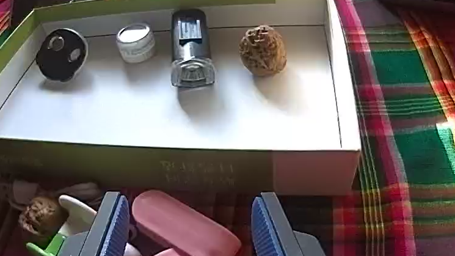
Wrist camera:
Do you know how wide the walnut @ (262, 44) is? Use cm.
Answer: ~2.8 centimetres
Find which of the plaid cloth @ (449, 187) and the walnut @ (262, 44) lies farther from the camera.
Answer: The walnut
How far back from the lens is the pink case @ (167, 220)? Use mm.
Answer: ~151 millimetres
